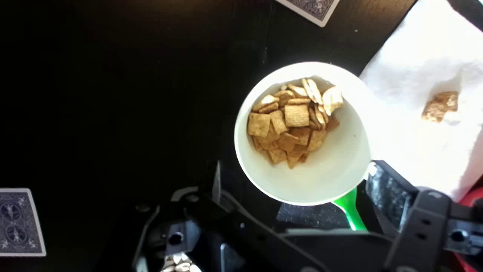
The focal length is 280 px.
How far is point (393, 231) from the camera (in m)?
0.30
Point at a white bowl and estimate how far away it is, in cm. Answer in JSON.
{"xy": [307, 185], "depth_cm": 24.5}
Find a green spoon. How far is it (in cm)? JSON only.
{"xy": [346, 202], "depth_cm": 28.7}
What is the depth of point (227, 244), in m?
0.09
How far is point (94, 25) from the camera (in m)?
0.27
